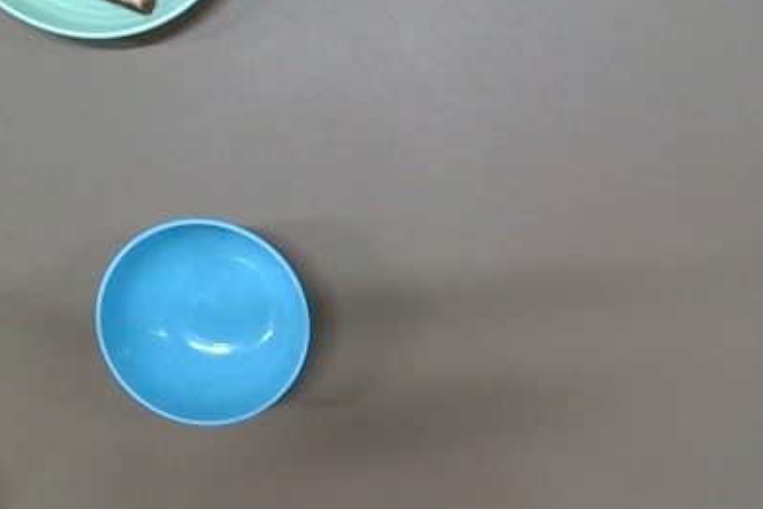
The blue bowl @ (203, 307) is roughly 13.3 cm across.
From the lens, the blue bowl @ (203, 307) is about 50.3 cm away.
